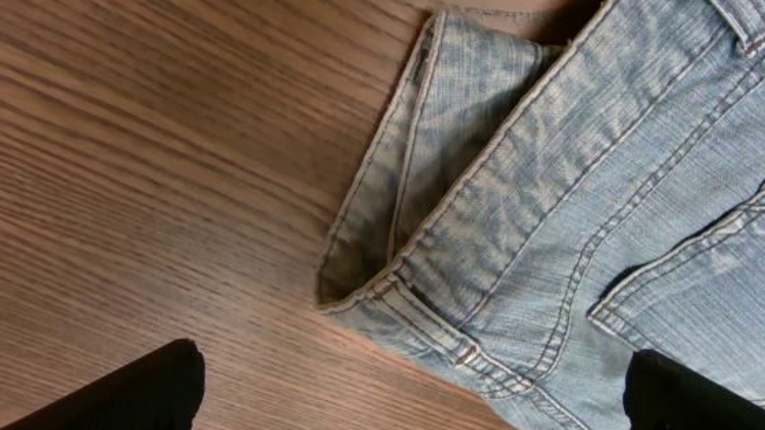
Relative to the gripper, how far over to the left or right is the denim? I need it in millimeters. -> right by 82
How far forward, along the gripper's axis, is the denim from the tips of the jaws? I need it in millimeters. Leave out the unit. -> 109
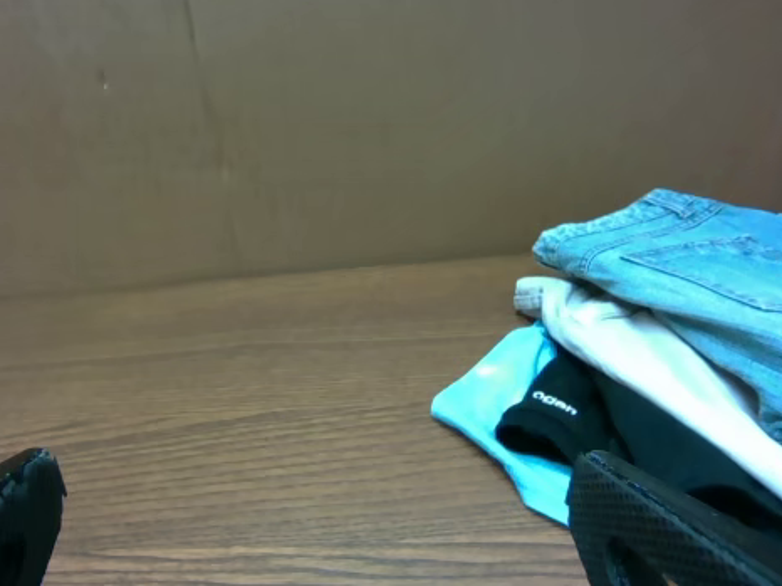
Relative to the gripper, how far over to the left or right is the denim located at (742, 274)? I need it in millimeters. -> right by 301
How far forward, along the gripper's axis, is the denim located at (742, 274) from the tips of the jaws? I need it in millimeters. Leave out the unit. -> 280
